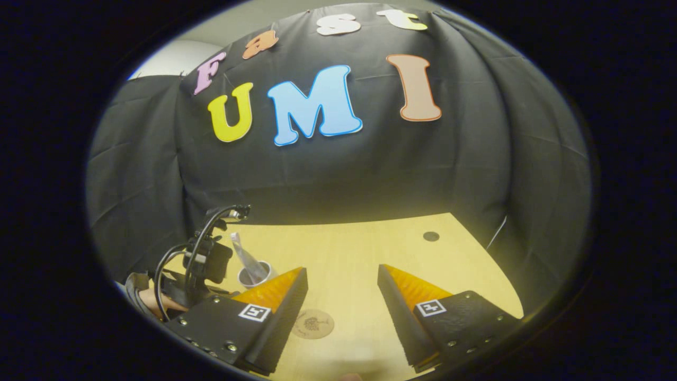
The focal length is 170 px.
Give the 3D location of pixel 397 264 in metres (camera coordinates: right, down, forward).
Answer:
(0.159, 0.225, 0.400)

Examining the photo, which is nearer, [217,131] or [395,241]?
[395,241]

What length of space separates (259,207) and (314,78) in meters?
0.65

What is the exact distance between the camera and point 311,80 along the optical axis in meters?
0.50

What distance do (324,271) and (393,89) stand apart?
25.99 inches

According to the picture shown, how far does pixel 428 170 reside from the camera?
521 millimetres

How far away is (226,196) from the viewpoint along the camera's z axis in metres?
0.71

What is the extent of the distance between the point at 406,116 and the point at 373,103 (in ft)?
0.38

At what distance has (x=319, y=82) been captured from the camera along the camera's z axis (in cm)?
49.1

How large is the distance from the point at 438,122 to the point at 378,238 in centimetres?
48.2

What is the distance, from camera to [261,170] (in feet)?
2.14

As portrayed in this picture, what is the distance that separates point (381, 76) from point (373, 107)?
0.14m

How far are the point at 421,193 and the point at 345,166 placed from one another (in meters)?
0.29

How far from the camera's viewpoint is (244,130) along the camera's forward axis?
0.61 metres

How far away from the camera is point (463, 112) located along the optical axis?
1.339 ft

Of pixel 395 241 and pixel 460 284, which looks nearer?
pixel 460 284

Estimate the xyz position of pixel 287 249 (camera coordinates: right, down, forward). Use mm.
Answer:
(-167, 219, 514)

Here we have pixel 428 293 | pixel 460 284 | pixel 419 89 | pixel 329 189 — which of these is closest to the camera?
pixel 428 293

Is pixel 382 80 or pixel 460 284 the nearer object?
pixel 460 284

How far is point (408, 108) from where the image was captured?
454mm

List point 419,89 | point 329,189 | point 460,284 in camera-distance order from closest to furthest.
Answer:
point 460,284 < point 419,89 < point 329,189

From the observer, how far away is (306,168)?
0.61m

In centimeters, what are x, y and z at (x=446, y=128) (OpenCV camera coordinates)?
(35.9, -23.8, 45.2)
